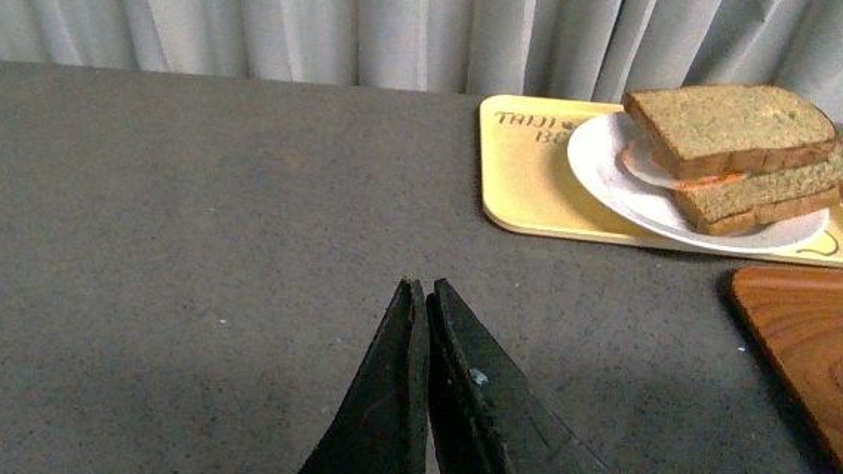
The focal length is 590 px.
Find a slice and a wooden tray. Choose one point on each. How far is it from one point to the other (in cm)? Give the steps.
Slice: at (705, 129), depth ~ 48.4 cm
Wooden tray: at (791, 305), depth ~ 41.0 cm
Offset in the image plane ~ 13.0 cm
Depth offset = 48.4 - 41.0 = 7.4 cm
Distance = sqrt(offset in the image plane**2 + depth offset**2) = sqrt(13.0**2 + 7.4**2) = 15.0 cm
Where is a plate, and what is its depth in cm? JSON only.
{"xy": [594, 147], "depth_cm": 54.0}
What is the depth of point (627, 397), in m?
0.350
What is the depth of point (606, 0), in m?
0.594
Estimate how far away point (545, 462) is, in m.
0.061
